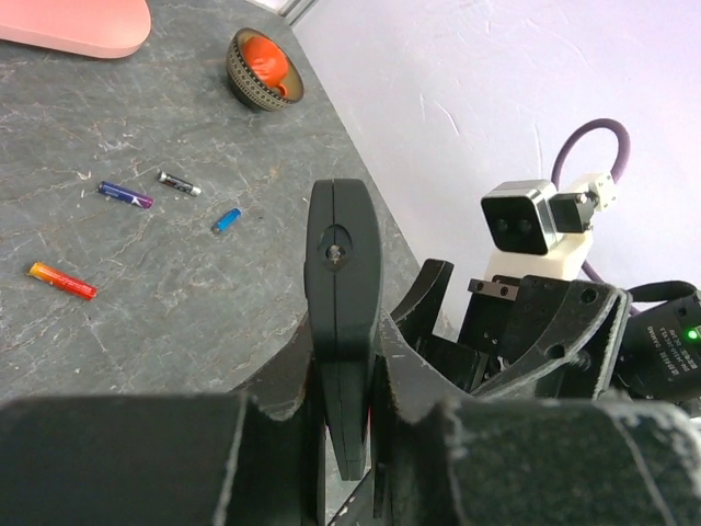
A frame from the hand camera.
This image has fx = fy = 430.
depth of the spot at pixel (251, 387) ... 8 cm
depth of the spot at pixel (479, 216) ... 75 cm
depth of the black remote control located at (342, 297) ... 7 cm
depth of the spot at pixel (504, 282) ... 27 cm
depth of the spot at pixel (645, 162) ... 63 cm
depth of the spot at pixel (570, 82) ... 65 cm
